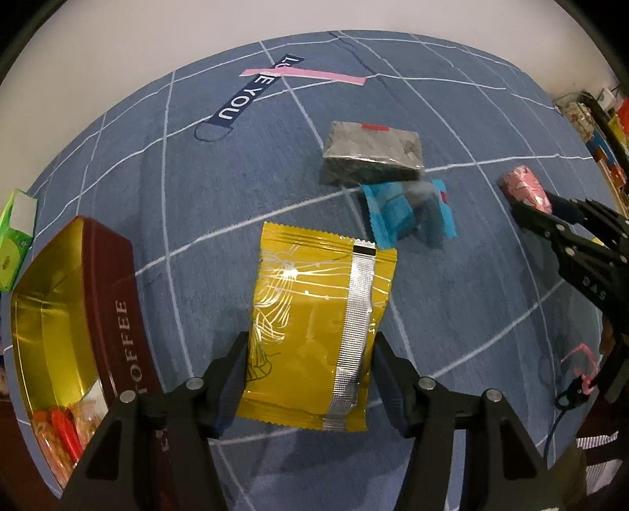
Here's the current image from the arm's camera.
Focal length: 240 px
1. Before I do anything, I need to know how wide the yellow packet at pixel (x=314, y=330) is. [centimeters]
~5.6 centimeters
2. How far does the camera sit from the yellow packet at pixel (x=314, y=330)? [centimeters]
~10.1 centimeters
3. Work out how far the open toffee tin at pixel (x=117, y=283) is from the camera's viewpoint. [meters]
~0.118 meters
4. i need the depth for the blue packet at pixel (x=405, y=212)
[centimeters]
~11.9 centimeters
